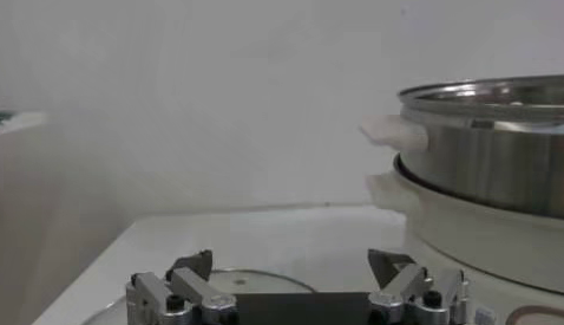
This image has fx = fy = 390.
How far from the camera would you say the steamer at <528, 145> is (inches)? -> 9.9 inches.
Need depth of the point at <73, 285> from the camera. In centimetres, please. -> Estimated at 49.7 centimetres.
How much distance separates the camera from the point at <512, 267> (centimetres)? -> It's about 28.2 centimetres away.
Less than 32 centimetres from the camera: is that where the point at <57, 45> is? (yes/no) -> no
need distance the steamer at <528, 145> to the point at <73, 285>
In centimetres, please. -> Approximately 52.5 centimetres.
